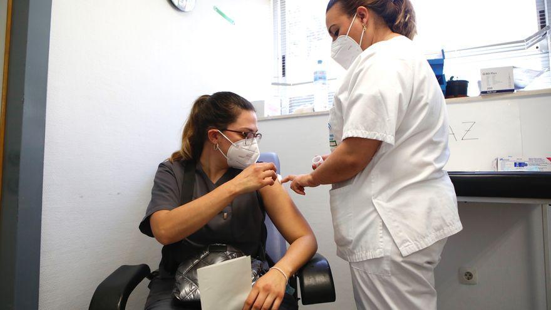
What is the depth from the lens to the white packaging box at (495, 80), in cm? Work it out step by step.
Edge pixels: (479, 80), (514, 80)
Real size across the line of sight ≈ 16.6 cm
Size in the image = 514 - 479 = 35 px
Focal length ≈ 300 px
Depth = focal length * real size / size in the image = 300 * 16.6 / 35 = 142.3 cm
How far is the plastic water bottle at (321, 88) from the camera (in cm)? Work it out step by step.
Edge pixels: (319, 59), (321, 111)
Real size across the line of sight ≈ 35.5 cm
Size in the image = sqrt((321 - 319)^2 + (111 - 59)^2) = 52 px
Depth = focal length * real size / size in the image = 300 * 35.5 / 52 = 204.8 cm
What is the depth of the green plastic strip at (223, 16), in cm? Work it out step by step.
Edge pixels: (213, 6), (234, 24)
Real size across the line of sight ≈ 19.5 cm
Size in the image = sqrt((234 - 213)^2 + (24 - 6)^2) = 28 px
Depth = focal length * real size / size in the image = 300 * 19.5 / 28 = 208.9 cm
